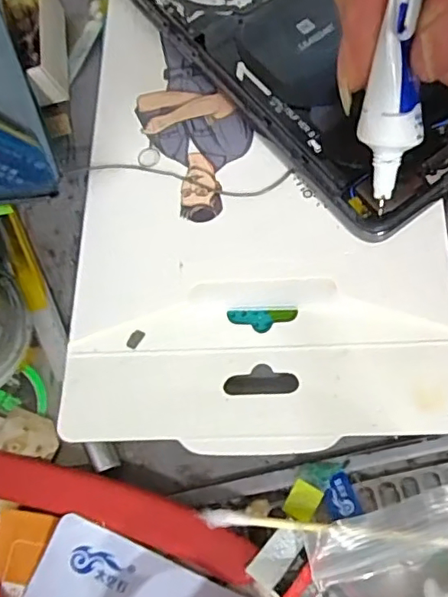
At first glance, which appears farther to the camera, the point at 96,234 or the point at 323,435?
the point at 96,234

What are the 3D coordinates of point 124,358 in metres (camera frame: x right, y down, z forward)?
(-0.030, 0.019, 0.174)

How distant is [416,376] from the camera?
6.08 inches

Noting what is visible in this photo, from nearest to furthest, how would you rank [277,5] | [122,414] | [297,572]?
[297,572] < [122,414] < [277,5]

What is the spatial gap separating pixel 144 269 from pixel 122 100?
70 millimetres

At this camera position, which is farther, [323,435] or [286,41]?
[286,41]

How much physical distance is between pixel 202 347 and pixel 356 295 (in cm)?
5.1

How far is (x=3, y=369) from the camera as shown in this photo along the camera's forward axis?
18.2 cm

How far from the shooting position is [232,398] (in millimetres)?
160

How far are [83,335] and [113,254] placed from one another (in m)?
0.028

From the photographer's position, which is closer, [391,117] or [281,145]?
[391,117]

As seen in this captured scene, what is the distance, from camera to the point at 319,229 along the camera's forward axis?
0.178 m

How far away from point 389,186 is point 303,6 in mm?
90

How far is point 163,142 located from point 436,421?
130 mm

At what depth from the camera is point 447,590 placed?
13.5cm

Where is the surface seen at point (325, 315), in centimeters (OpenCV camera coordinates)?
(3.2, 0.6, 16.8)

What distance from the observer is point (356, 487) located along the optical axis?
152mm

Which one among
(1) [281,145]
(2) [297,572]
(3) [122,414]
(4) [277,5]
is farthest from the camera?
(4) [277,5]

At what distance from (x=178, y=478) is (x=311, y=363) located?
53 millimetres

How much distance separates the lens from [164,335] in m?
0.175

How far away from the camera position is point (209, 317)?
0.174 m

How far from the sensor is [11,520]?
6.46 inches

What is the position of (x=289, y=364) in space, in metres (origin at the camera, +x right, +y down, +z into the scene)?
(0.020, 0.020, 0.163)
